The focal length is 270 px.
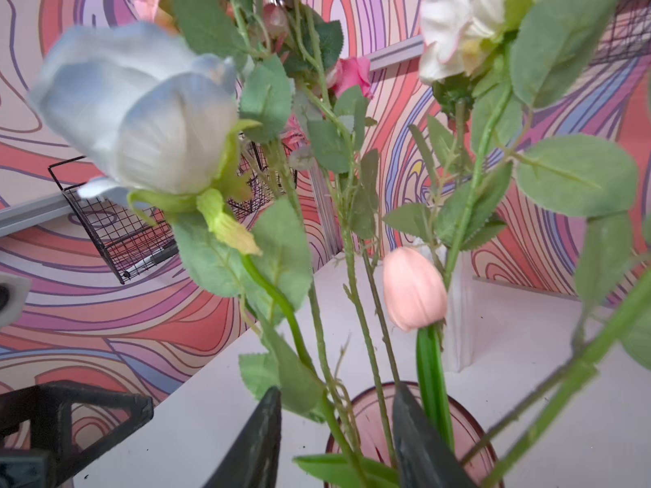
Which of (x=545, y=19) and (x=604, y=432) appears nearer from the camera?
(x=545, y=19)

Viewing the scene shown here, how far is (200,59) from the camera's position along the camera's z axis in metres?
0.10

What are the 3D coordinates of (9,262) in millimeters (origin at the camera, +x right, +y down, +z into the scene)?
(-480, 27, 427)

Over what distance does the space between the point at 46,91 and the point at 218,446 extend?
19.28 inches

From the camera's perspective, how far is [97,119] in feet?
0.28

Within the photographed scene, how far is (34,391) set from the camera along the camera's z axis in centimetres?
20.0

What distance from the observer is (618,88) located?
1.257 ft

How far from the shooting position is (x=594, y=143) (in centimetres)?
11.6

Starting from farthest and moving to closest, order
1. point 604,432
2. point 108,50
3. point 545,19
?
point 604,432 > point 545,19 > point 108,50

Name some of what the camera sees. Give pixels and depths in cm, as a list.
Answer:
- pink tulip bud [414,287]: 14.4 cm
- pale blue rose [138,110]: 8.5 cm

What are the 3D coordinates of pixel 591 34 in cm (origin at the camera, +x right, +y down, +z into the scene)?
(12.0, -8.9, 12.0)

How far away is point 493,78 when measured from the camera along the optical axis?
0.506ft

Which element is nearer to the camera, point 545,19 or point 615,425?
point 545,19

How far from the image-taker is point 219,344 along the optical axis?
68.5 cm

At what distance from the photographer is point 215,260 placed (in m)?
0.13

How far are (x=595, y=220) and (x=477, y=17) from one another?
11.5 cm

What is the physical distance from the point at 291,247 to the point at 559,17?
0.510 feet

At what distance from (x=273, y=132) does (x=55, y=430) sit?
9.68 inches
